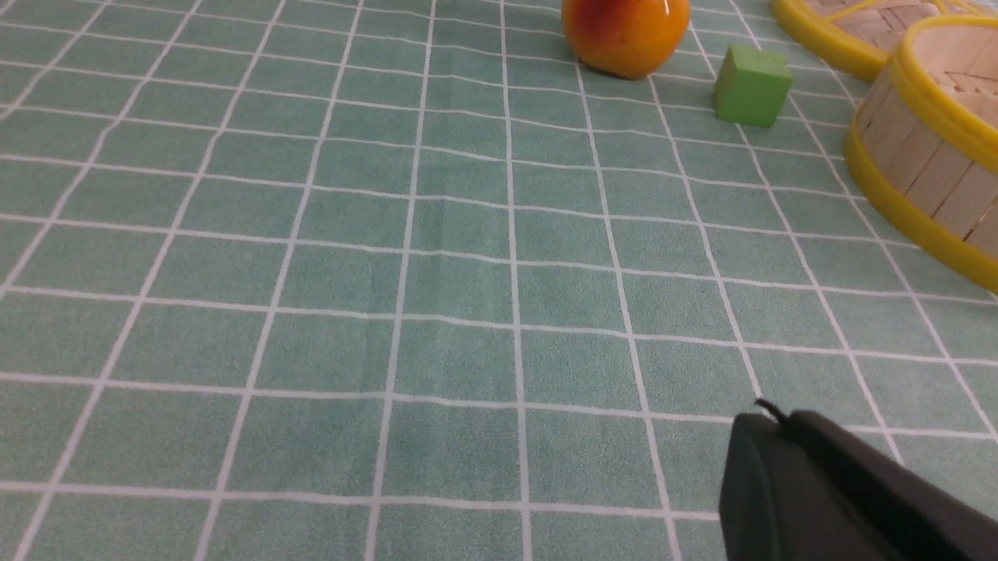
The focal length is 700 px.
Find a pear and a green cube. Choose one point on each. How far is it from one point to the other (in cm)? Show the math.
Pear: at (624, 34), depth ≈ 42.9 cm
Green cube: at (753, 85), depth ≈ 43.7 cm
Gap across the image ≈ 8.6 cm
Depth gap = 43.7 − 42.9 = 0.8 cm
Straight-line distance = √(gap across the image² + depth gap²) = √(8.6² + 0.8²) = 8.6 cm
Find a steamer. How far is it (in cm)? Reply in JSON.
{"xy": [927, 147], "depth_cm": 36.7}
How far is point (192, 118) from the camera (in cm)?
36.5
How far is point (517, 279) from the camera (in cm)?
31.6
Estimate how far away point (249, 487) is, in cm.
22.4
